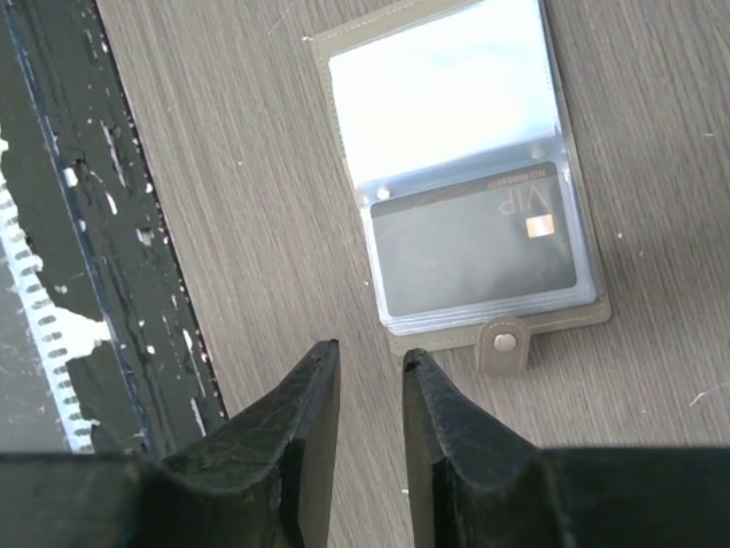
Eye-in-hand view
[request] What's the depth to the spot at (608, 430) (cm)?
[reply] 25.7 cm.
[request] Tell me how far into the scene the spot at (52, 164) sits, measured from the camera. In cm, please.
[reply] 35.1 cm.
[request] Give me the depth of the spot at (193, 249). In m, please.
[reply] 0.327 m.
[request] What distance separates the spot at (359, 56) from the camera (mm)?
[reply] 263 mm.
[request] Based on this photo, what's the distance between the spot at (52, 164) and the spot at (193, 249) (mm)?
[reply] 107 mm.
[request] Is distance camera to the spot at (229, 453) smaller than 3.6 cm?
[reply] No.
